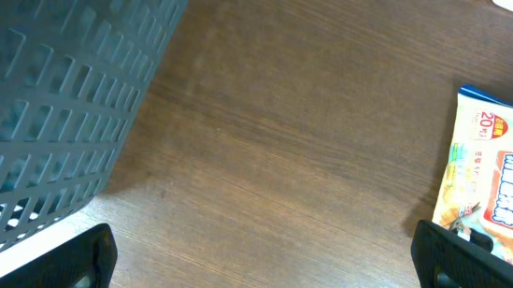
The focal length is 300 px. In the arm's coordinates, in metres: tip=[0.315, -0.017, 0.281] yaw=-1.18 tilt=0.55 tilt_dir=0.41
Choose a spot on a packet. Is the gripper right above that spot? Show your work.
Packet: at (501, 197)
Going straight down, the gripper lands at: (266, 179)
Error right in the picture ~ 0.278 m
Error up in the picture ~ -0.017 m
Picture right, in the arm's axes = (cos(yaw), sin(yaw)) = (cos(-1.18), sin(-1.18)) = (0.381, -0.925)
Picture up, in the arm's axes = (-sin(yaw), cos(yaw)) = (0.925, 0.381)
Move = error right * picture right + error up * picture up = 0.278 * (0.381, -0.925) + (-0.017) * (0.925, 0.381) = (0.090, -0.264) m
Target = tip + move = (0.315, -0.017) + (0.090, -0.264) = (0.405, -0.281) m
Length of the move = sqrt(0.090**2 + (-0.264)**2) = 0.279 m
Lined up (within 0.02 m)? 0.279 >= 0.02, so no
